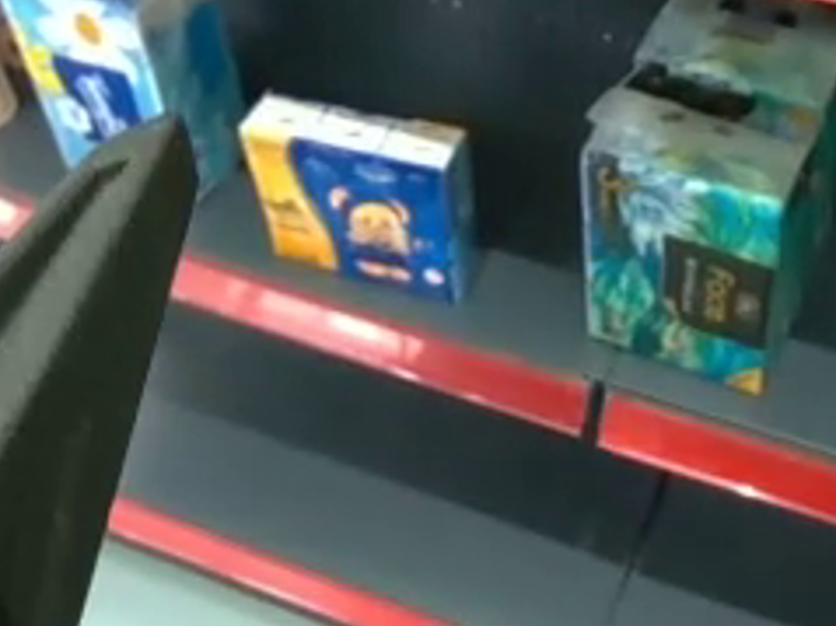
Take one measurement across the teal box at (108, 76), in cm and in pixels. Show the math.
Physical span ≈ 14.9 cm
Opposite edges: (40, 94), (230, 45)
Span in the image = √((230 - 40)² + (94 - 45)²) = 196 px
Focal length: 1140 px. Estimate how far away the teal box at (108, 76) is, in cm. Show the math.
Distance = focal length · physical span / span in the image = 1140 · 14.9 / 196 = 86.7 cm
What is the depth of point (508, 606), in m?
1.048
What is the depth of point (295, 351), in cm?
124.5
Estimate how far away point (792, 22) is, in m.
0.788
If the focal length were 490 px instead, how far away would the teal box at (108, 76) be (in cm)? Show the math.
Distance = focal length · physical span / span in the image = 490 · 14.9 / 196 = 37.2 cm
